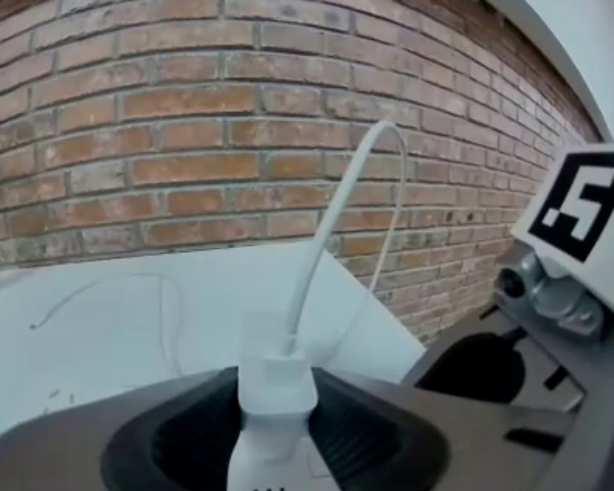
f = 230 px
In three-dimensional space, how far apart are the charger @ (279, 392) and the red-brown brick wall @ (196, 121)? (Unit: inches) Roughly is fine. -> 17 inches
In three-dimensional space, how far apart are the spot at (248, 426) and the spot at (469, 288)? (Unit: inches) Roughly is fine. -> 39 inches
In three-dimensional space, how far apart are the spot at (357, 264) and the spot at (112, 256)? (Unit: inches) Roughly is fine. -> 22 inches
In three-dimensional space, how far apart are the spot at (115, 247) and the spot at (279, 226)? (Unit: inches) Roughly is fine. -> 13 inches
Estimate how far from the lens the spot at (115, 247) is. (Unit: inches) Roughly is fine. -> 15 inches
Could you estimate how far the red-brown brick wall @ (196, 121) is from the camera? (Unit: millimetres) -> 352 millimetres
